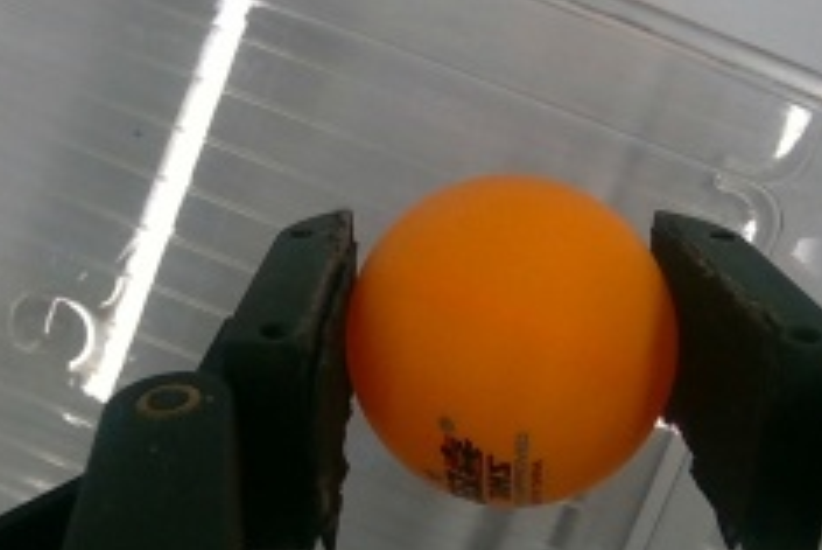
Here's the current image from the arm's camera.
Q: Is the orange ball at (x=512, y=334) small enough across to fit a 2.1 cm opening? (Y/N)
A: N
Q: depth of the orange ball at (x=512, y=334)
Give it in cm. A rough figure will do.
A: It's about 7 cm away.
